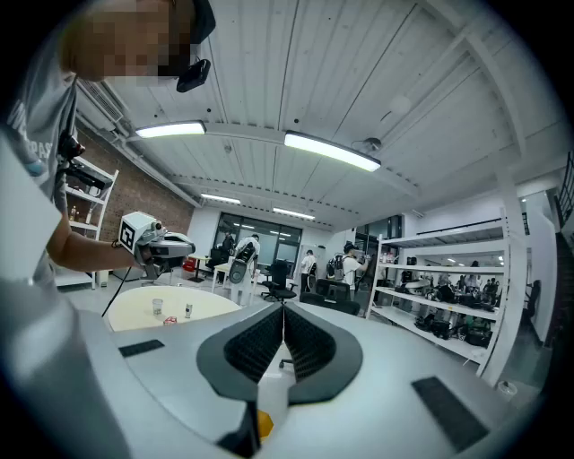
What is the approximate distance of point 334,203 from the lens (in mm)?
3576

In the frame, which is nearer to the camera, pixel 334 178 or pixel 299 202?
pixel 334 178

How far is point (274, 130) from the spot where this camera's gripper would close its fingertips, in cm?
216.1

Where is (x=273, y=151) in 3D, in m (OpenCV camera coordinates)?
(-0.150, -1.469, 2.163)

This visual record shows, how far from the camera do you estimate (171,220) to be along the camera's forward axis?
3.993 metres

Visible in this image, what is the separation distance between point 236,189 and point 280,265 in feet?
7.950

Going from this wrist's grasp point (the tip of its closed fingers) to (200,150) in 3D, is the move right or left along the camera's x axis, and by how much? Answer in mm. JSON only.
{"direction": "left", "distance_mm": 1641}

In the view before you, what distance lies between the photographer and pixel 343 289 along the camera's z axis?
1.025 m

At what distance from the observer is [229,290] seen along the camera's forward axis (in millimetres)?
3723

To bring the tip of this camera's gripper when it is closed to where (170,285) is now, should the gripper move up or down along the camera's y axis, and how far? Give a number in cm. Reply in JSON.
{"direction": "down", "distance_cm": 118.6}

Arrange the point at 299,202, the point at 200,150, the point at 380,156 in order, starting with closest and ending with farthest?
1. the point at 380,156
2. the point at 200,150
3. the point at 299,202

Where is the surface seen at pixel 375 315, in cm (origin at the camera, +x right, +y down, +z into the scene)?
(227.1, 193.3, 262.8)

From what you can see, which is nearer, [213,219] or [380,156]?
[380,156]

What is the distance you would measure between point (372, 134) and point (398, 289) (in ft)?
7.561

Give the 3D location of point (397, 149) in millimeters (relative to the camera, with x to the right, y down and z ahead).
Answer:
(1655, -1230, 1391)

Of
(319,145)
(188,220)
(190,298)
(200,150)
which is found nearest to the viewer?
(190,298)

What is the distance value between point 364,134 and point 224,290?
4.587 meters

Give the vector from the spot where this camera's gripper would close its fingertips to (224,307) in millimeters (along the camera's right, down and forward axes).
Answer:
(-499, 593, 969)

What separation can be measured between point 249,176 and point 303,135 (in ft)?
6.811

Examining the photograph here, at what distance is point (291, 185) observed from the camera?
10.383ft

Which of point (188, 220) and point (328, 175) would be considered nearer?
point (328, 175)

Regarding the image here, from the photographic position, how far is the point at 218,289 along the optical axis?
3.580 metres

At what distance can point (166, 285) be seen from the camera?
2588 millimetres

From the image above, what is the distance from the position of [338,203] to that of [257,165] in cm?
238.1

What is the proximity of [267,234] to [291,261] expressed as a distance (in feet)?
4.746

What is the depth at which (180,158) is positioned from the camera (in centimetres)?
252.8

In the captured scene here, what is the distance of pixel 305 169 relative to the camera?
249.4 centimetres
